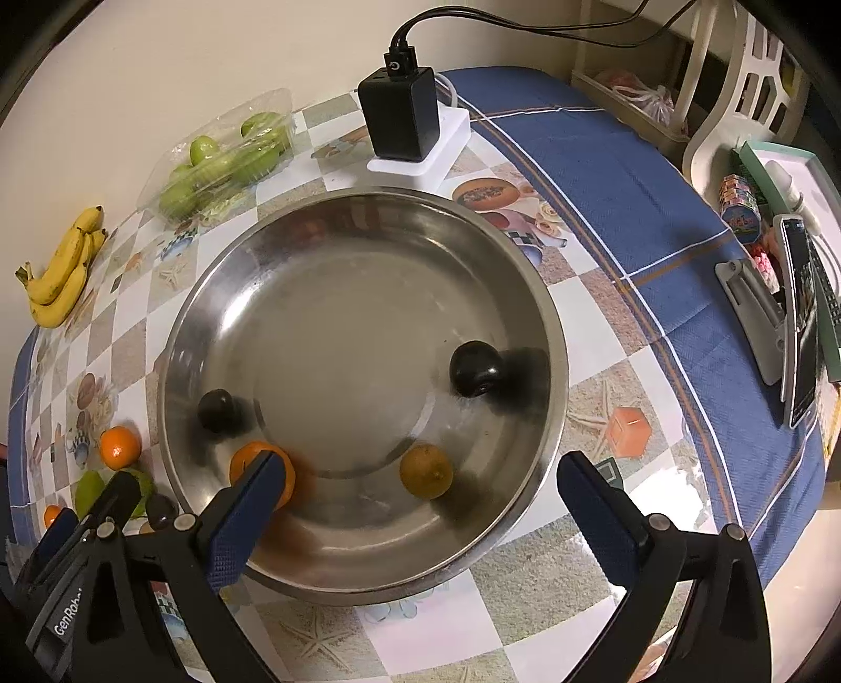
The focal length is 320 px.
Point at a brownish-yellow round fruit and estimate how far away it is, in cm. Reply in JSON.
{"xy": [425, 471], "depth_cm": 13.7}
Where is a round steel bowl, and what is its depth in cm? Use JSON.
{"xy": [546, 325], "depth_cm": 14.2}
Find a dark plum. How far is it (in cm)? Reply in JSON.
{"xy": [219, 410], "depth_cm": 16.0}
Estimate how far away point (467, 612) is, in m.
0.13
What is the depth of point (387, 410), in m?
0.17
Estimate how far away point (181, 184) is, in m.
0.21
